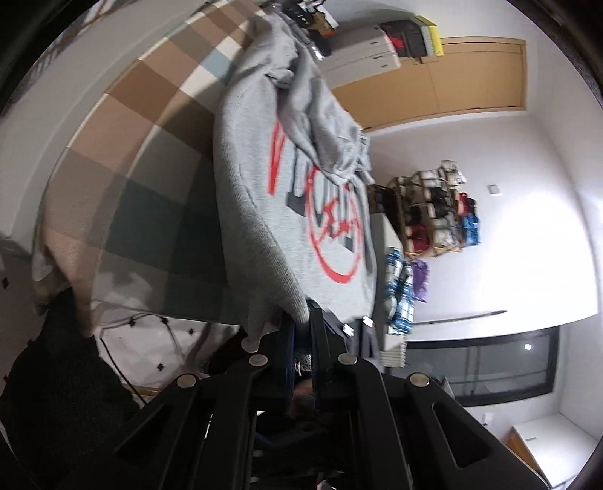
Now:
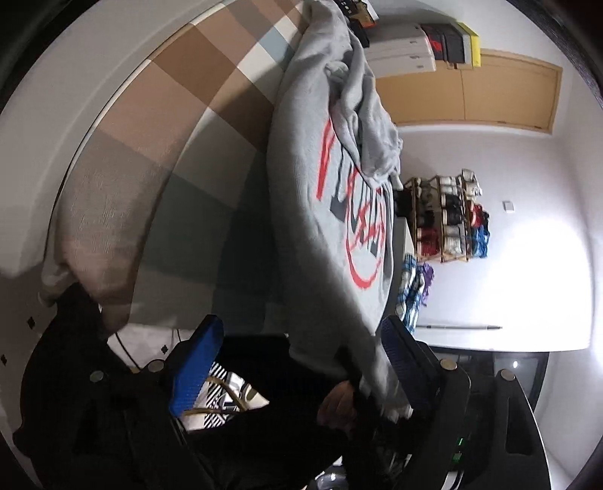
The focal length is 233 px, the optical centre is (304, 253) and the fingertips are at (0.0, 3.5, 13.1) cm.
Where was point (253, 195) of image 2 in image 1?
[201, 193]
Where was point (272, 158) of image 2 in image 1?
[216, 160]
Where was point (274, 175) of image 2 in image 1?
[216, 172]
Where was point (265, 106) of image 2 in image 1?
[207, 117]
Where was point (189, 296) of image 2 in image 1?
[145, 278]
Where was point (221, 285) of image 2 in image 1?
[175, 271]
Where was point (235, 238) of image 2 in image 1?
[187, 231]
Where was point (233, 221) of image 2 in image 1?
[183, 216]
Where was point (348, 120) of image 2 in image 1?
[297, 120]
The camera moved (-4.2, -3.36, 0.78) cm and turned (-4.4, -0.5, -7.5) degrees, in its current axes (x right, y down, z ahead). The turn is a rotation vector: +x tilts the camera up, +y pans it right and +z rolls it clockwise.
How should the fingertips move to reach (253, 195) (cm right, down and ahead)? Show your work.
In image 1: (201, 193)
Lens distortion: too large to triangulate
Depth by eye ≈ 17.4 cm
Right of the camera ≈ -4.0 cm
Down from the camera ≈ -4.6 cm
Offset = (right, down, depth) - fingertips = (-4.0, -4.6, 17.4) - (0.0, 3.5, 13.1) = (-4.0, -8.1, 4.3) cm
Between the fingers? no
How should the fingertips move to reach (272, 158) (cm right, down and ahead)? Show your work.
In image 1: (216, 160)
Lens distortion: too large to triangulate
Depth by eye ≈ 16.9 cm
Right of the camera ≈ -2.5 cm
Down from the camera ≈ -7.4 cm
Offset = (right, down, depth) - fingertips = (-2.5, -7.4, 16.9) - (0.0, 3.5, 13.1) = (-2.5, -10.9, 3.8) cm
Between the fingers? no
